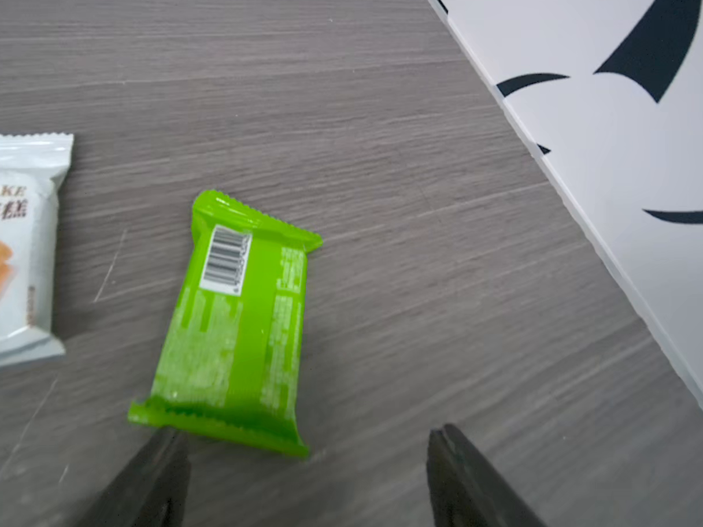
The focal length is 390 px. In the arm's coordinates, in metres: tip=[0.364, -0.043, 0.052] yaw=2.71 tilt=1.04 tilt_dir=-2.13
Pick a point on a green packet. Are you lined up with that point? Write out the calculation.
Green packet: pixel (226, 375)
Spot straight below the gripper: (301, 451)
Error right in the picture ≈ -0.026 m
Error up in the picture ≈ 0.018 m
Picture right, in the arm's axes = (cos(yaw), sin(yaw)) = (cos(2.71), sin(2.71)) = (-0.908, 0.418)
Picture up, in the arm's axes = (-sin(yaw), cos(yaw)) = (-0.418, -0.908)
Move = error right × picture right + error up × picture up = -0.026 × (-0.908, 0.418) + 0.018 × (-0.418, -0.908) = (0.016, -0.027) m
Goal = tip + move = (0.364, -0.043) + (0.016, -0.027) = (0.380, -0.070) m
Distance to move = √(0.016² + (-0.027)²) = 0.031 m
Lined up (within 0.02 m)? 0.031 ≥ 0.02, so no
